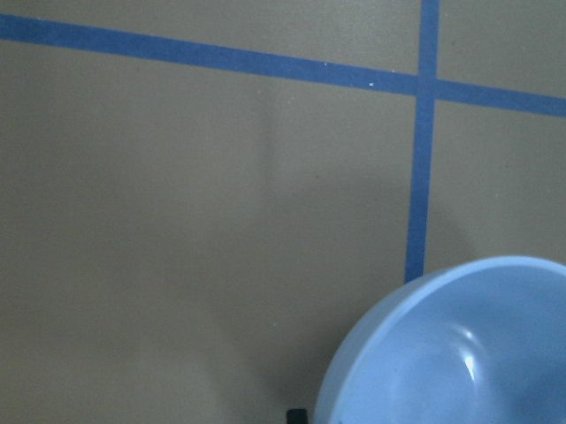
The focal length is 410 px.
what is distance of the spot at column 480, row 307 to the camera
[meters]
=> 0.177 meters
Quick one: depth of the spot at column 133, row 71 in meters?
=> 0.169 meters
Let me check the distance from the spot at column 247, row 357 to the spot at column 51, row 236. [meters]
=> 0.095 meters
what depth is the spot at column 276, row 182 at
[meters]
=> 0.182 meters
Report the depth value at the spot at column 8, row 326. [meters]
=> 0.160 meters
